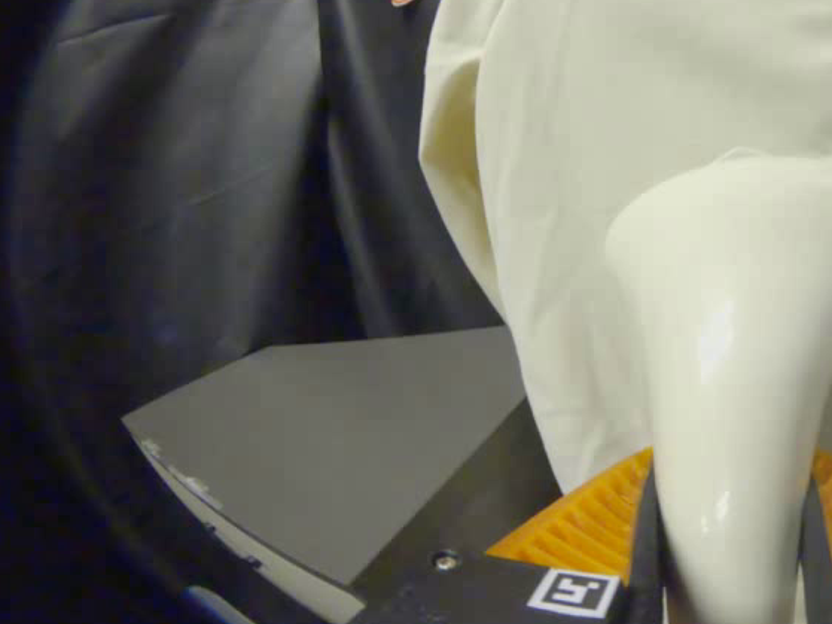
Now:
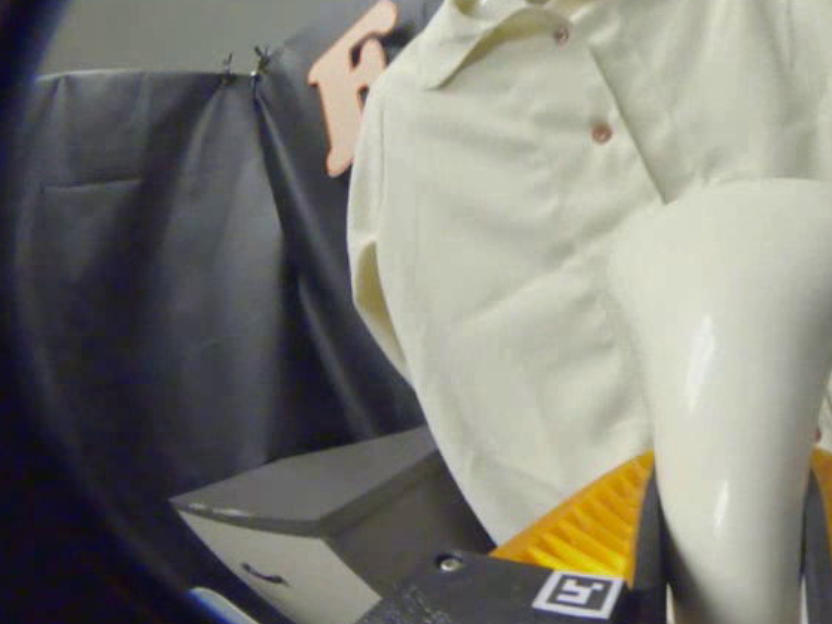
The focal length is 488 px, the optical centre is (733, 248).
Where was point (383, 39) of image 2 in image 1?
out of view
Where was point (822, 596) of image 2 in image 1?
on the gripper
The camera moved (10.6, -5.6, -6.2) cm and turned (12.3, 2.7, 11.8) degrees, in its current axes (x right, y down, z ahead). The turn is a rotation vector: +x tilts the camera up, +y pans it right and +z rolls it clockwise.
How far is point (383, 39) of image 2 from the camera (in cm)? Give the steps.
Same point in image 1: out of view, so can't triangulate
Estimated depth ≈ 61.3 cm
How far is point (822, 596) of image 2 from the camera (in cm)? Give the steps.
Same point in image 1: it moves with the camera, so can't triangulate
Estimated depth ≈ 6.4 cm
